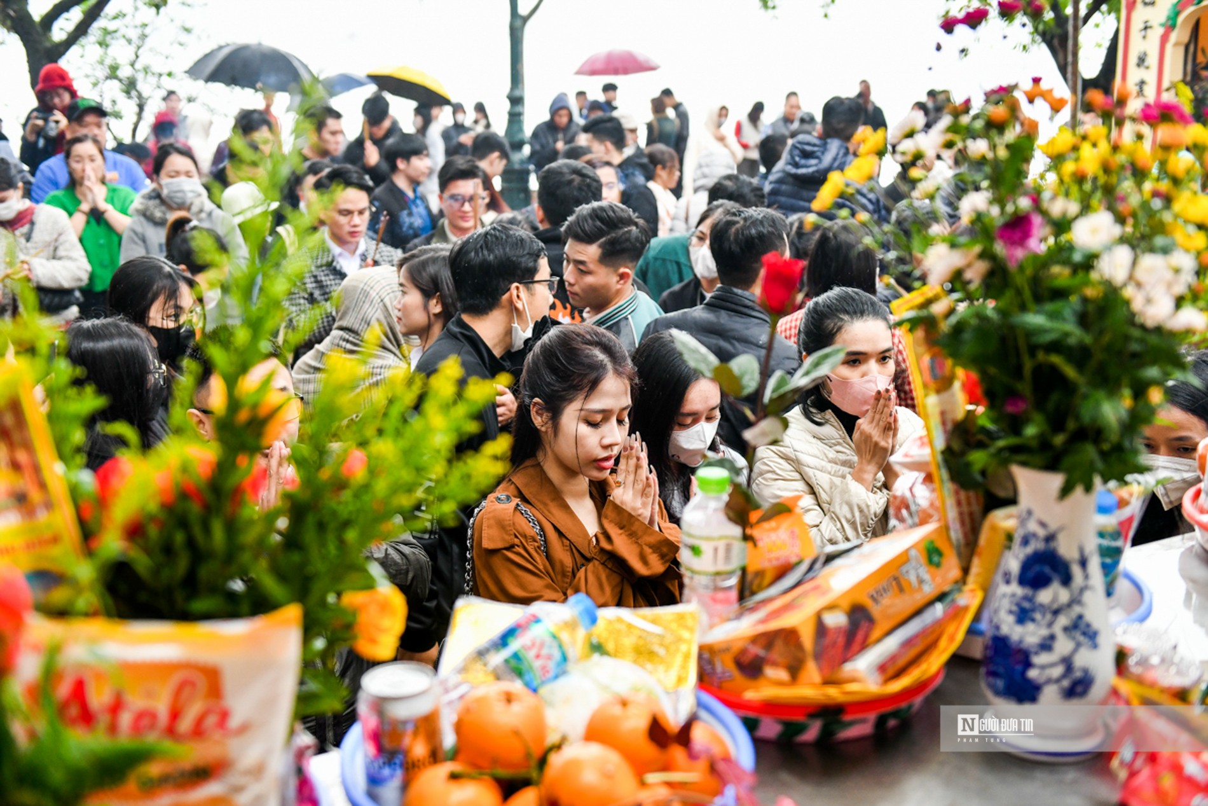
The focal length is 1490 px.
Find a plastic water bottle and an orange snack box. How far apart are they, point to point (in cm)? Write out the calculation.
Plastic water bottle: pixel (712, 549), depth ≈ 174.3 cm
Orange snack box: pixel (831, 613), depth ≈ 164.8 cm
Offset across the image ≈ 13.9 cm
Depth offset = 174.3 - 164.8 = 9.5 cm
Total distance = sqrt(offset across the image^2 + depth offset^2) = sqrt(13.9^2 + 9.5^2) = 16.8 cm
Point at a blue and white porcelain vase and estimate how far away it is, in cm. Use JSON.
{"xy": [1050, 623], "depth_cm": 163.0}
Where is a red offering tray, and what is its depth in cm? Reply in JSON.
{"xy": [828, 714], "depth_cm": 164.9}
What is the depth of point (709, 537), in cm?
174.2
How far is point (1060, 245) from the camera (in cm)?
155.8
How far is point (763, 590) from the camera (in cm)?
178.9
